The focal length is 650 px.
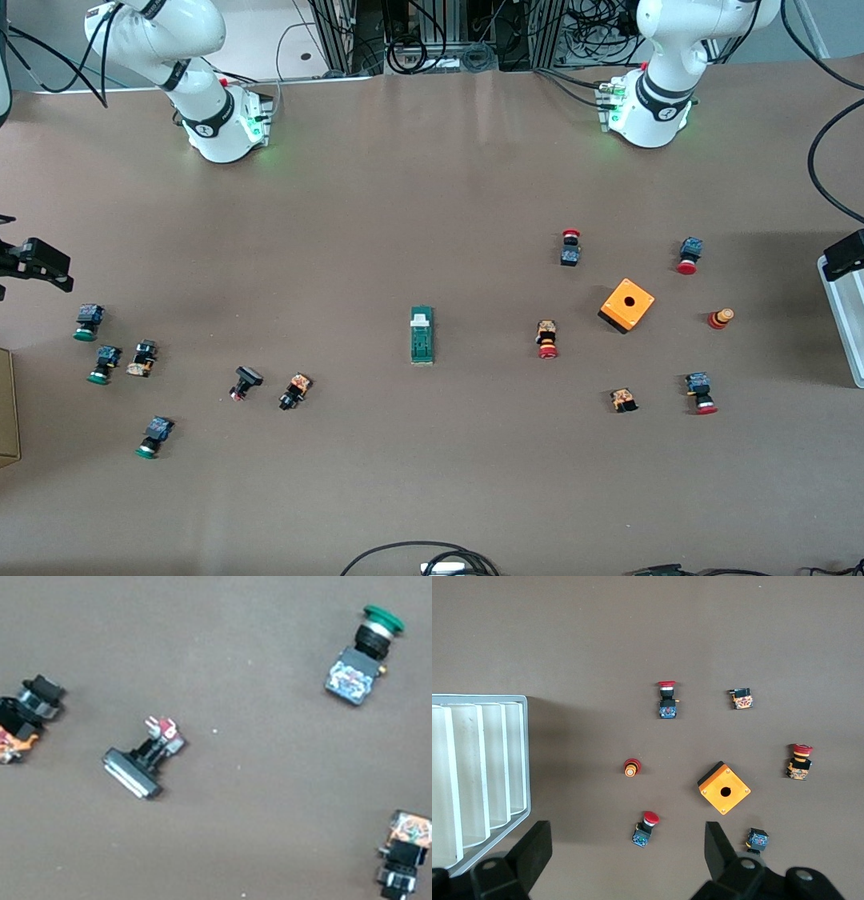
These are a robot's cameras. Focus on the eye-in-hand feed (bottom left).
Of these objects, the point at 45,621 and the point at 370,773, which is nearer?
the point at 370,773

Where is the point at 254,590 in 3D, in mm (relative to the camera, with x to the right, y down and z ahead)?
(35, -125, 569)

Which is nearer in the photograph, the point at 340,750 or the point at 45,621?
the point at 340,750

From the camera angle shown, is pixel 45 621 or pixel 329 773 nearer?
pixel 329 773

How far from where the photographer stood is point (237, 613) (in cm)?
57.1

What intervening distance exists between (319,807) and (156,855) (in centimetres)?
14.9

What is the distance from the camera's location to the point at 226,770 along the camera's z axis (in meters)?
0.57

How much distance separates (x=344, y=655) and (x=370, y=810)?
0.443 ft

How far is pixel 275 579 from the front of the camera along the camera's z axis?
567mm

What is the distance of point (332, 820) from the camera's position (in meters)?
0.55

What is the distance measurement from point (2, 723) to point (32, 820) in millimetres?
88

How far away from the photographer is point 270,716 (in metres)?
0.56

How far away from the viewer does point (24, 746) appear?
57.3cm

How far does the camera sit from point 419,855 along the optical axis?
0.52 m

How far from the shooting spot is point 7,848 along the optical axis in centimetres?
59.3

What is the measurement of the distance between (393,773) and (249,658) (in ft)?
0.52

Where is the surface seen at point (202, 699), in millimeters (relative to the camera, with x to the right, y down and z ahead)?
(-10, -33, 573)

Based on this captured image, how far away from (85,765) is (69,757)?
16 millimetres

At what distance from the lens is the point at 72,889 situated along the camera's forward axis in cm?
58.4

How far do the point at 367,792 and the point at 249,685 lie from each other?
0.14 metres

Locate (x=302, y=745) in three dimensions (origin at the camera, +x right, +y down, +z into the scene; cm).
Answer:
(7.6, 0.7, 55.9)
